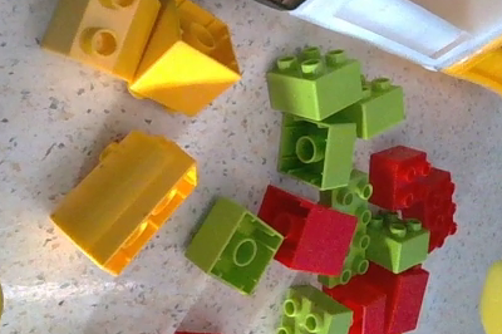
### For a 0.81 inches opening, is the glossy yellow-orange block located at (144, 176) narrow enough? Yes or no?
no

### Estimate the distance that separates the lime green block located at (311, 86) and the glossy yellow-orange block located at (144, 176). Round it.
around 3 inches

### Camera-to-glossy yellow-orange block located at (144, 176) range? Round it.
around 7 inches

### Which is nearest the camera out of the lime green block located at (311, 86) and the lime green studded lego located at (314, 327)?
the lime green block

### With the gripper opened to 1.3 inches, will the lime green block located at (311, 86) fit between the fingers? Yes or no?
no

